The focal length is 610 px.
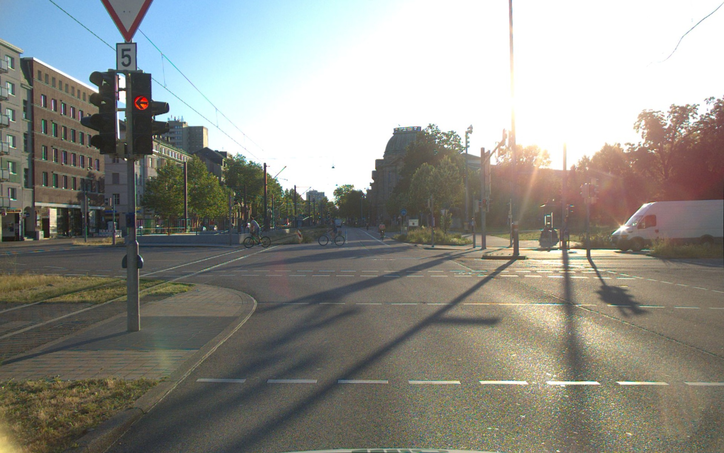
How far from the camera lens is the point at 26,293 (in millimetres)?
13391

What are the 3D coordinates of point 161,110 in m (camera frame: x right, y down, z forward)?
(-2.93, -1.51, 8.63)

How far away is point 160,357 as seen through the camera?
7052 millimetres

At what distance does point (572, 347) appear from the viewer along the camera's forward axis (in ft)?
25.0

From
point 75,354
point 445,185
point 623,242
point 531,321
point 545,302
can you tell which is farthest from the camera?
point 445,185

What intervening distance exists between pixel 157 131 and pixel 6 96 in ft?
224

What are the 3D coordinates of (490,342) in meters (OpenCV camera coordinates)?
(1.59, 1.48, 7.89)

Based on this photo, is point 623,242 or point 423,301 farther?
point 623,242

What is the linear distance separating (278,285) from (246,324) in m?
5.86

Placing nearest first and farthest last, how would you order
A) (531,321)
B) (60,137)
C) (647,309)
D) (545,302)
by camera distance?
(531,321)
(647,309)
(545,302)
(60,137)

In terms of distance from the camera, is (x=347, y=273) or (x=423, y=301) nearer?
(x=423, y=301)

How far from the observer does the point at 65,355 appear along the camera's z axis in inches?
279

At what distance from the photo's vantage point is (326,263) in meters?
23.5

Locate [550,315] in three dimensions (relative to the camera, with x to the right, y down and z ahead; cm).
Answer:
(313, 151, 1043)

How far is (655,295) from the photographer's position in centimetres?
1380

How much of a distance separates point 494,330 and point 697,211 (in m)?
31.0

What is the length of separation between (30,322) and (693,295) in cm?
1358

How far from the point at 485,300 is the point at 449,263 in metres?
11.1

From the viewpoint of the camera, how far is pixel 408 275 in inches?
715

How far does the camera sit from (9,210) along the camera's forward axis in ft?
216

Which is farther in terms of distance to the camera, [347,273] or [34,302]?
[347,273]

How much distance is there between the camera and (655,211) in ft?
115

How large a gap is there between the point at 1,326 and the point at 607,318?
9.71 meters
